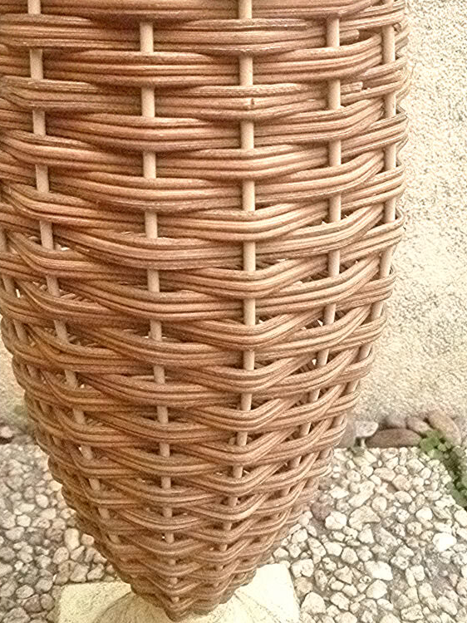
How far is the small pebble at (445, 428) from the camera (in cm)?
92.3
